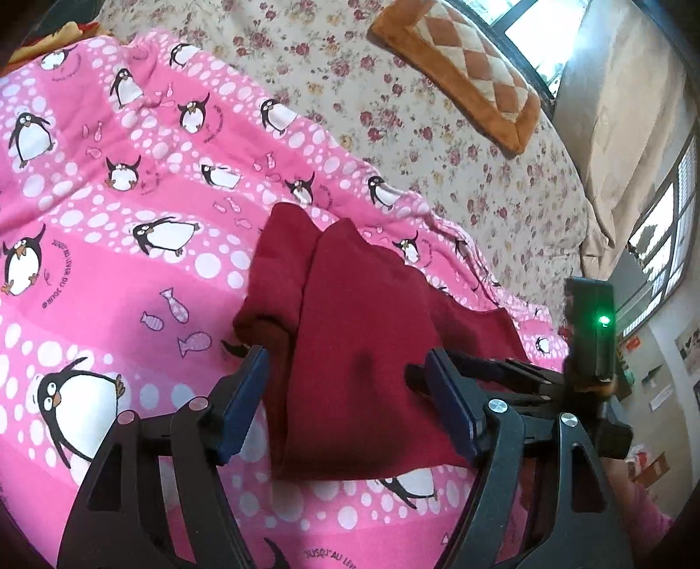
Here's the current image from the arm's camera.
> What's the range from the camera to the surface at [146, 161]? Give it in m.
Roughly 0.200m
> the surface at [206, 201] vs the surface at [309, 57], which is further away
The surface at [309, 57]
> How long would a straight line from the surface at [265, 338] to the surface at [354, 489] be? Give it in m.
Roughly 0.100m
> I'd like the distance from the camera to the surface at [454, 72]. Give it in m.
Roughly 0.344m
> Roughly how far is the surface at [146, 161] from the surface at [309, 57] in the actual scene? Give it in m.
Roughly 0.293m
